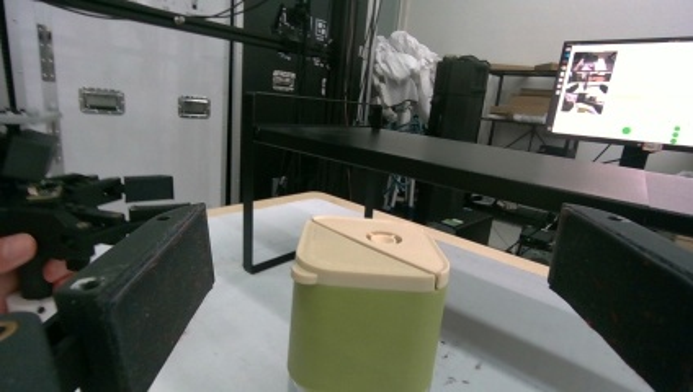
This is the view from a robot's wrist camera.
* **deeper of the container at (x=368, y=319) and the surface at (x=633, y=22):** surface at (x=633, y=22)
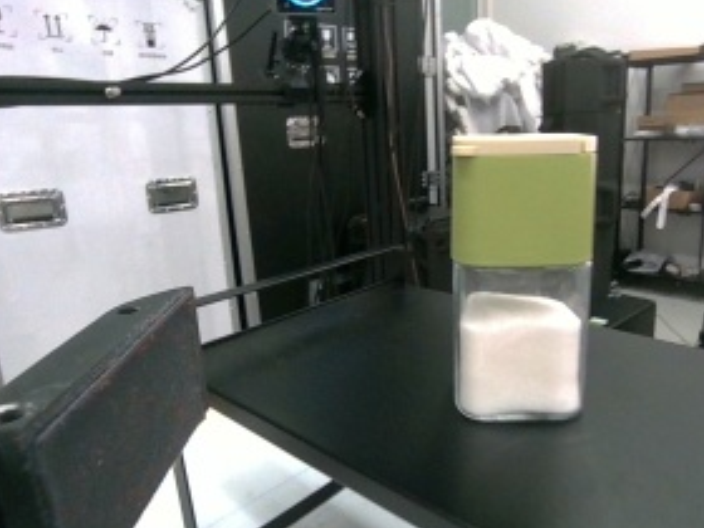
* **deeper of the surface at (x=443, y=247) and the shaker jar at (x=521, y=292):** surface at (x=443, y=247)
